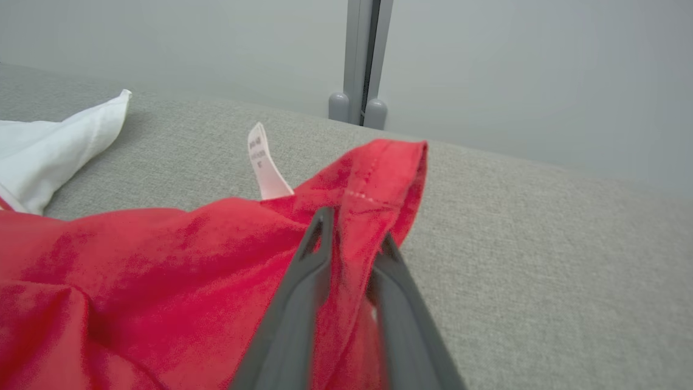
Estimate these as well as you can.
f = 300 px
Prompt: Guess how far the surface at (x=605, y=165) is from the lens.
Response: about 0.486 m

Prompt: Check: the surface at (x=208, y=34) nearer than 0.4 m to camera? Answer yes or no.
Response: no

